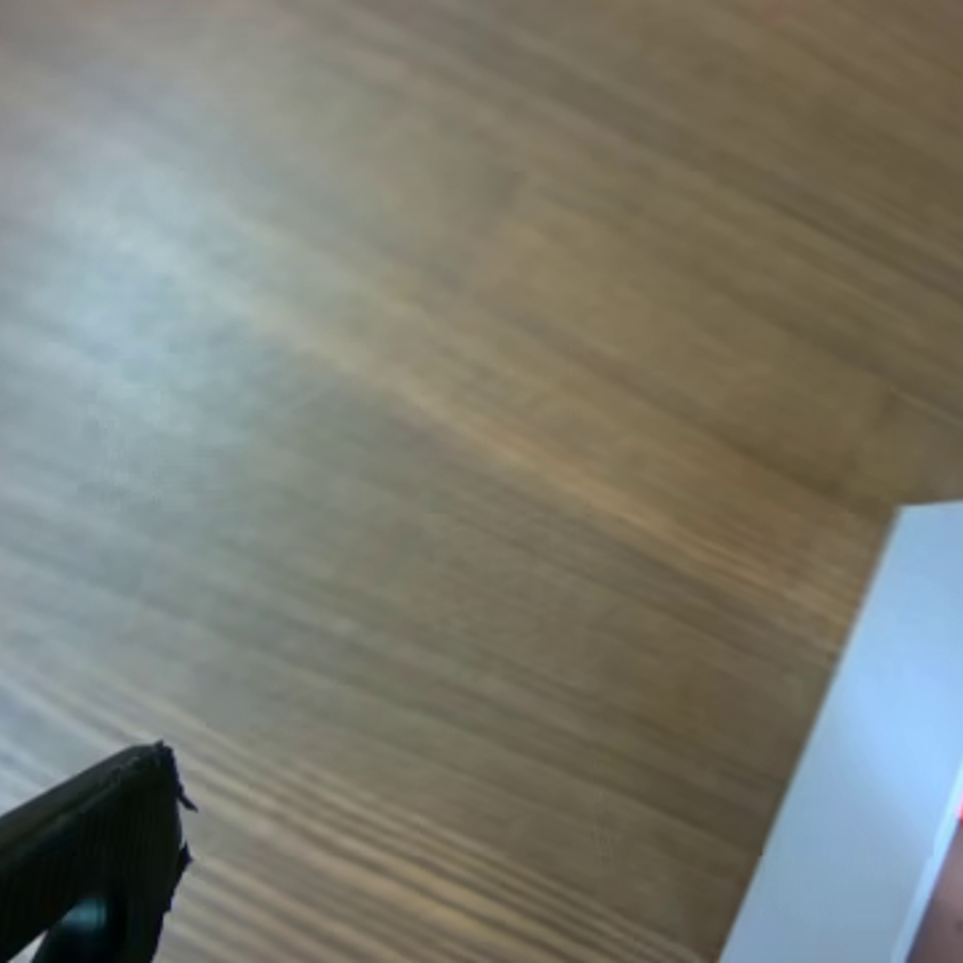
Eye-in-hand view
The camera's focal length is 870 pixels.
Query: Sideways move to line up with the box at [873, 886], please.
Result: 8.2 cm to the right.
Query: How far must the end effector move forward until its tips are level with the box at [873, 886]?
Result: 10.2 cm.
